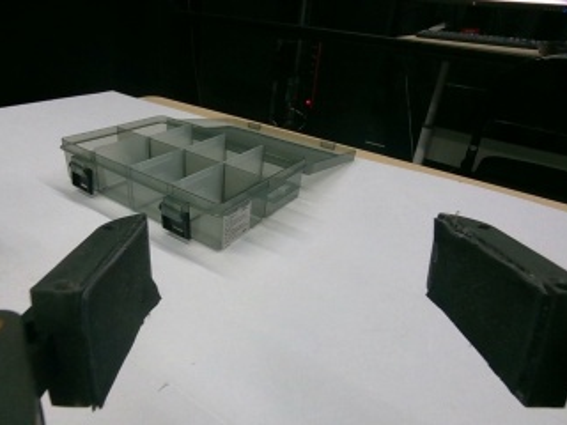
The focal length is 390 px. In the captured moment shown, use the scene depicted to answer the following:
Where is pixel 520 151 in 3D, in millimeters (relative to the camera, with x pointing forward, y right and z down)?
(1232, 727, -189)

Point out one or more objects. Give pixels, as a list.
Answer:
- box [185, 174]

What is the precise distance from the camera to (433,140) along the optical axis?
4.966 ft

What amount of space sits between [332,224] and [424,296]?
0.103m

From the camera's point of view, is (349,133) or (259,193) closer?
(259,193)

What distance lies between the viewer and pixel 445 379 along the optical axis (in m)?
0.207

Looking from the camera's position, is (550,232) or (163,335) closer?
(163,335)

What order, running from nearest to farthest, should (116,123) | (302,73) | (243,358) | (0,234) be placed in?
(243,358)
(0,234)
(116,123)
(302,73)

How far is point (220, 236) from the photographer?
0.278 m

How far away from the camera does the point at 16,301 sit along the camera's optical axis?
8.47 inches

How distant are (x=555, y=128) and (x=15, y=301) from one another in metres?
0.979

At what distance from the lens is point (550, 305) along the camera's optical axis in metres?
0.067

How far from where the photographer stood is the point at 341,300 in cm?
25.3

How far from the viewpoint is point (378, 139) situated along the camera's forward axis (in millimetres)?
1795

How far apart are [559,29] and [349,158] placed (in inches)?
58.65

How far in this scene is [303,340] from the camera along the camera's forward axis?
219 millimetres

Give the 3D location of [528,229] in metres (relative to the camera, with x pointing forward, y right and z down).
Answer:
(0.376, 0.230, 0.016)

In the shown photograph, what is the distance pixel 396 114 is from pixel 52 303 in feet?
5.894
